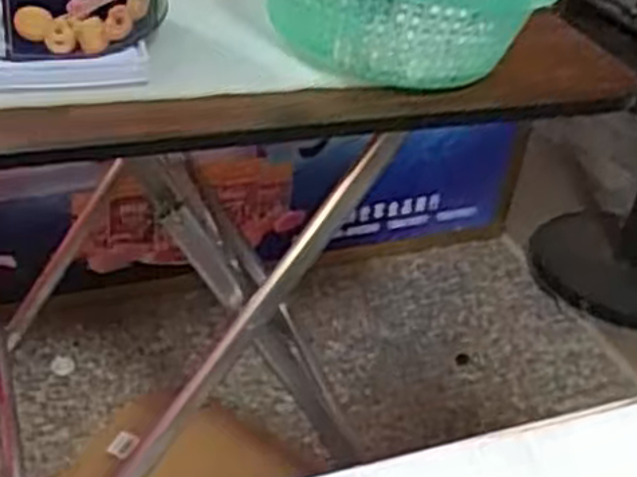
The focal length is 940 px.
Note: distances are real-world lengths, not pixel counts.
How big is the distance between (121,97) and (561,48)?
0.383 m

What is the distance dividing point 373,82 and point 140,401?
2.579ft

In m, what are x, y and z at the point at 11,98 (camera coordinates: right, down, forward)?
(-0.219, -0.100, 0.648)

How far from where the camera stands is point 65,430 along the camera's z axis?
131.7 centimetres

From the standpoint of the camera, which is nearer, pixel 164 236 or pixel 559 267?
pixel 164 236

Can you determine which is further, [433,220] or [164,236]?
[433,220]

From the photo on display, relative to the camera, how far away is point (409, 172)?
1649 mm

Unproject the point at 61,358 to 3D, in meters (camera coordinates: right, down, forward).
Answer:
(-0.395, 0.185, 1.419)

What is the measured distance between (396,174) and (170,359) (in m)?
0.497

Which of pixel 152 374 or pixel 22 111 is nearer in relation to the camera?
pixel 22 111

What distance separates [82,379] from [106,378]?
37mm

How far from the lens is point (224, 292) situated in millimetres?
895

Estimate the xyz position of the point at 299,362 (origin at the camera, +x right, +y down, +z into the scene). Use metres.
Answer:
(-0.030, 0.192, 1.472)

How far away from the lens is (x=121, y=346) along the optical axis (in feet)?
4.895

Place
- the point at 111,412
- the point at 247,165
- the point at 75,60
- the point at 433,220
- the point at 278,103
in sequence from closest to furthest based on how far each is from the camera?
the point at 75,60, the point at 278,103, the point at 111,412, the point at 247,165, the point at 433,220

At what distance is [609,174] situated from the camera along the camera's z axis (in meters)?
2.103

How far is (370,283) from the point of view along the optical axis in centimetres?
168.2

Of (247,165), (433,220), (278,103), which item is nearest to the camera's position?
(278,103)

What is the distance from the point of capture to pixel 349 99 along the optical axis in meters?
0.712

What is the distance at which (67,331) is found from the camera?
1441 millimetres

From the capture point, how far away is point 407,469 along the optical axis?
1.195 ft

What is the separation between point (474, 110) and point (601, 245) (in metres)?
1.134

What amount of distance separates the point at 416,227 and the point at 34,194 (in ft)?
2.324
